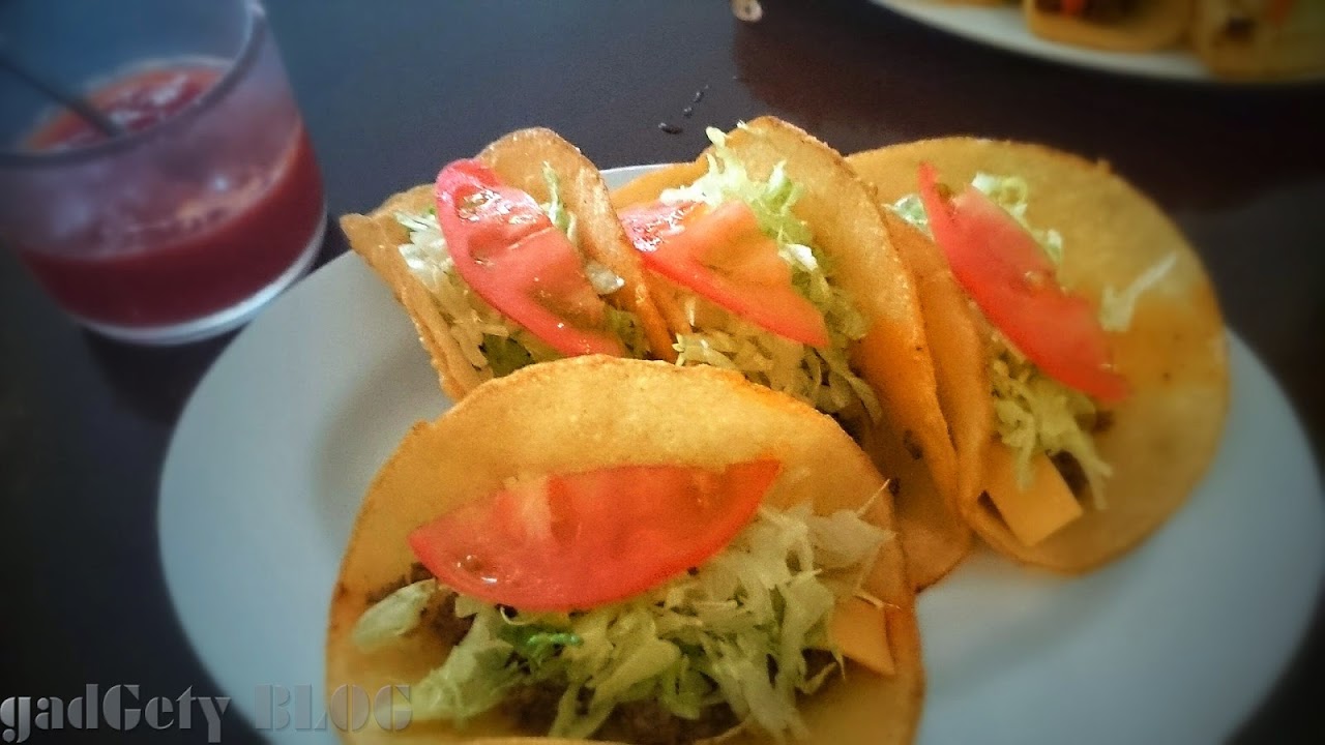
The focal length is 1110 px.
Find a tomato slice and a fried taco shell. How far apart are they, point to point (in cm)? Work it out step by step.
Tomato slice: at (590, 532), depth: about 24.5 cm
Fried taco shell: at (618, 435), depth: about 25.4 cm
Offset in the image plane: about 2.2 cm
Depth offset = 25.4 - 24.5 = 0.9 cm
Straight-line distance = sqrt(offset in the image plane^2 + depth offset^2) = sqrt(2.2^2 + 0.9^2) = 2.4 cm
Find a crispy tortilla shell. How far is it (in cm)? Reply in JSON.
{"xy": [883, 316], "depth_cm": 27.2}
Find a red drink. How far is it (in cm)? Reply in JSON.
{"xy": [179, 220], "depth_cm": 28.6}
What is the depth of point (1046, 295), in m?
0.265
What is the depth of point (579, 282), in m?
0.293
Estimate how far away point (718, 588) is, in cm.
25.3
